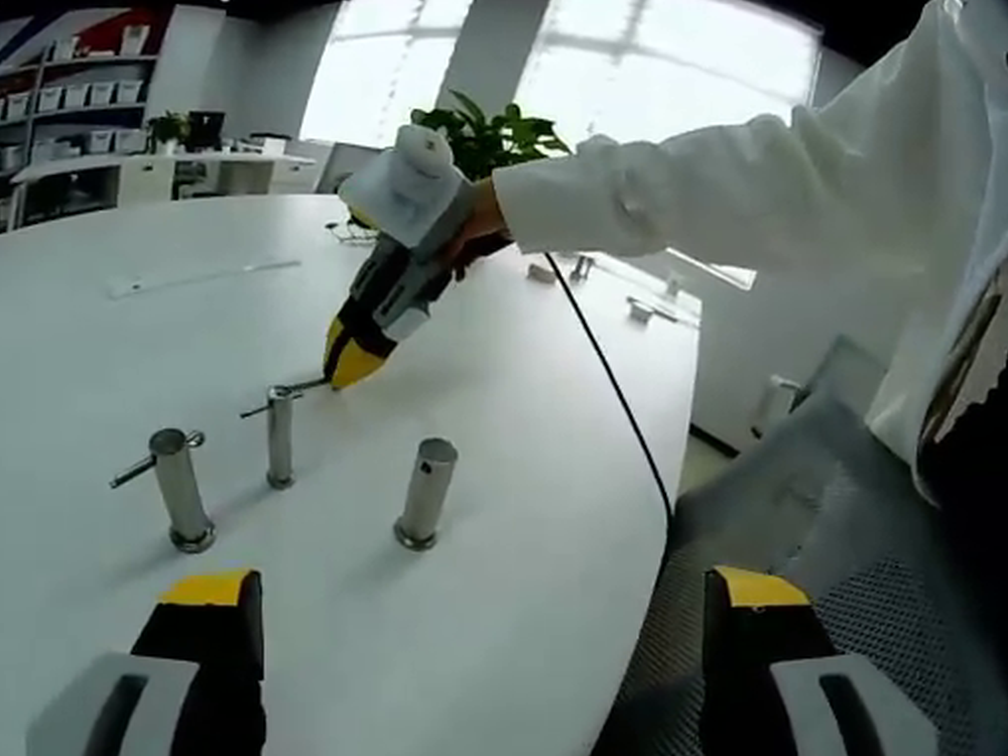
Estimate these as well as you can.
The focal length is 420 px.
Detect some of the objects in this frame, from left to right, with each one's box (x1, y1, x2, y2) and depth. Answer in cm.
1. green potted plant: [147, 113, 189, 155]; 196.2 cm
2. black computer monitor: [185, 111, 224, 151]; 243.8 cm
3. green potted plant: [411, 91, 569, 181]; 78.4 cm

